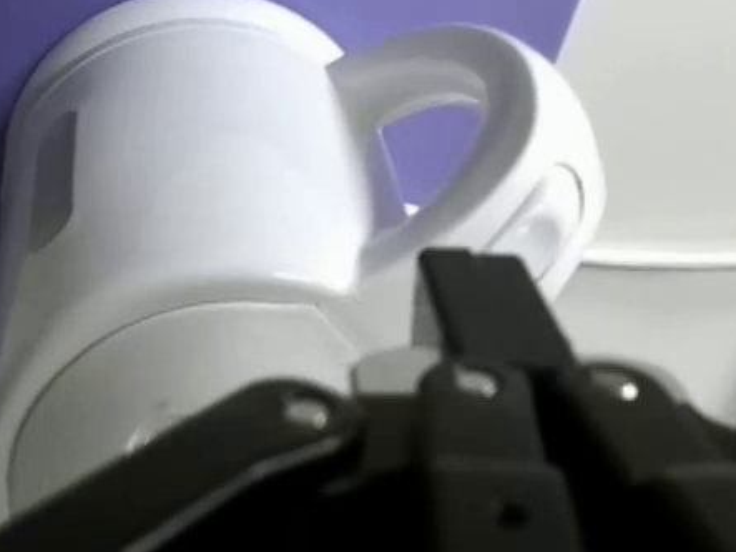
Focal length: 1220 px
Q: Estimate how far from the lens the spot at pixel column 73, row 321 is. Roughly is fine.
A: 27 centimeters from the camera.
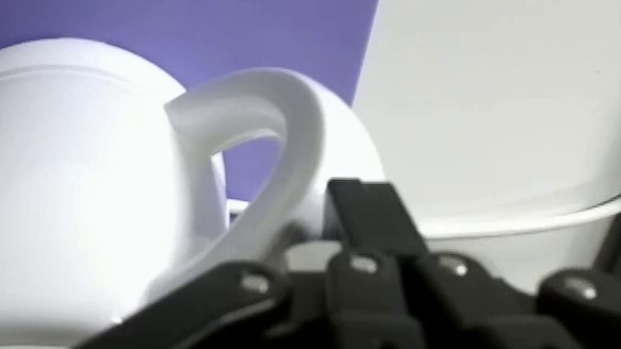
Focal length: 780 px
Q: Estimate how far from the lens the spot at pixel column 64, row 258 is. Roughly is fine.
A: 18 centimeters from the camera.
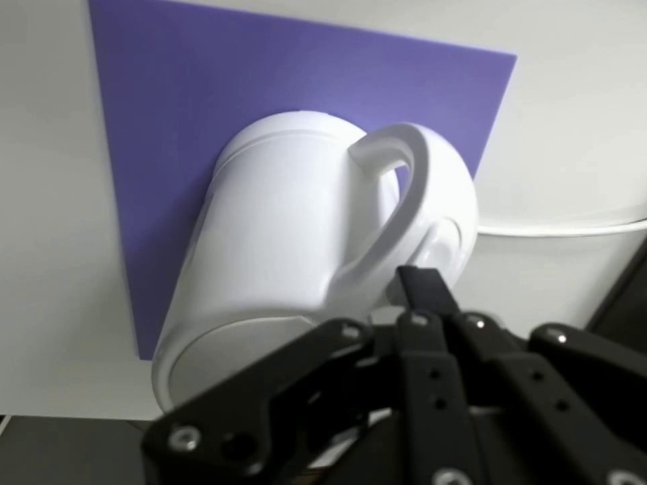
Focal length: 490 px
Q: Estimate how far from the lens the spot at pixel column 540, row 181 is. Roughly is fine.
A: 35 centimeters from the camera.
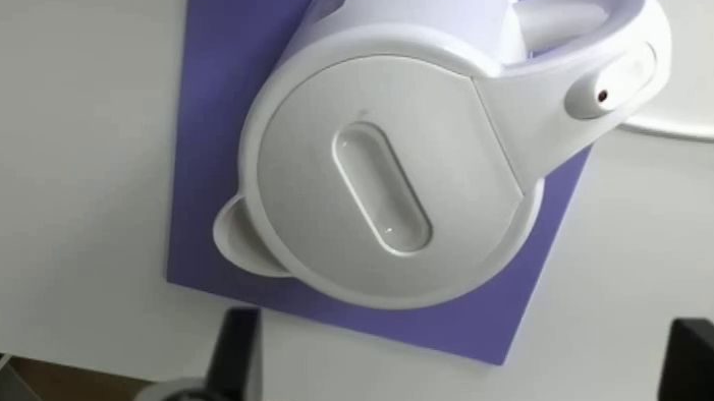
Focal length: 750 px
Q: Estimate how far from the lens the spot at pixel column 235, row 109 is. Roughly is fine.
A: 49 centimeters from the camera.
